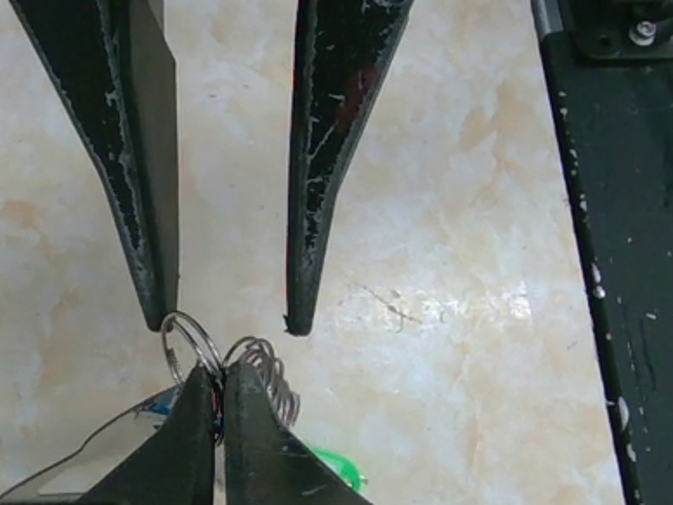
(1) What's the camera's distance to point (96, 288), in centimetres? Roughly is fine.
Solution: 35 cm
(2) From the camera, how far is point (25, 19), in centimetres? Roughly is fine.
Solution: 11 cm
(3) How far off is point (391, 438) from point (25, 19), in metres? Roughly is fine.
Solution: 0.27 m
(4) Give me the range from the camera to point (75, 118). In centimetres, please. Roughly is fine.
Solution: 13 cm
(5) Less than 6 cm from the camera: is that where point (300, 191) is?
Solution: No
